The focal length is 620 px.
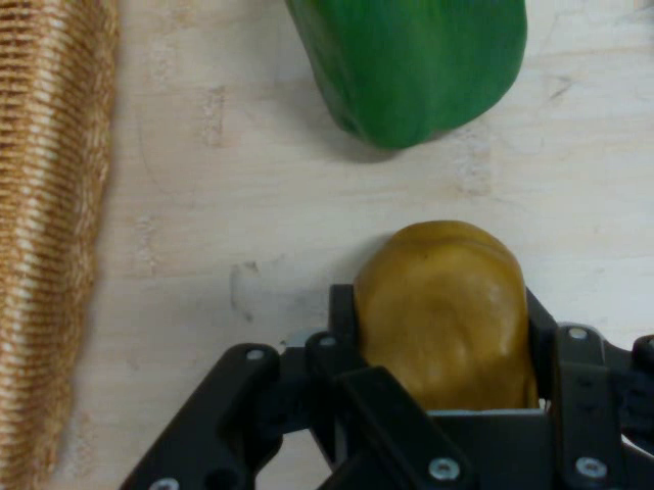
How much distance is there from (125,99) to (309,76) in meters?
0.075

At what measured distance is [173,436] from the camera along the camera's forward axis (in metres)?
0.110

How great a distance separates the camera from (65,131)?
0.178 metres

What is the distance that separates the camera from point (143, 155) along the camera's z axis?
247 millimetres

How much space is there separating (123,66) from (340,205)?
10.6cm

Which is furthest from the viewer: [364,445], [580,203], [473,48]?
[580,203]

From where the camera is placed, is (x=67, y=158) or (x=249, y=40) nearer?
(x=67, y=158)

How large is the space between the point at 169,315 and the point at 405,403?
5.85 inches

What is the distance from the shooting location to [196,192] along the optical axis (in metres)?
0.242

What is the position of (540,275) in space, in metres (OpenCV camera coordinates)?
(0.075, 0.011, 0.219)

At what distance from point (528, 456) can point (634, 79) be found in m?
0.167

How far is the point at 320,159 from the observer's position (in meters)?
0.236

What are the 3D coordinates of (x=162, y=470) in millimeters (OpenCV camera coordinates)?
(-27, 37, 100)

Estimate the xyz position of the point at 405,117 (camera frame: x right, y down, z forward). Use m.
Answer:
(0.024, -0.040, 0.193)

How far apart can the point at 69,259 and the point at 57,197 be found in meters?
0.027

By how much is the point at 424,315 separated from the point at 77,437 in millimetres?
152

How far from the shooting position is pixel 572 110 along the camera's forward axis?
22.3 cm

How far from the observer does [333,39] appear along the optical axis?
0.165m

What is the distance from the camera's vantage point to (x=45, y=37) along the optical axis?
0.170 metres

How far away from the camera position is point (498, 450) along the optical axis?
0.107 meters

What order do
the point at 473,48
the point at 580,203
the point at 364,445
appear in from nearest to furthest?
the point at 364,445, the point at 473,48, the point at 580,203

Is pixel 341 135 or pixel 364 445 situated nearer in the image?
pixel 364 445
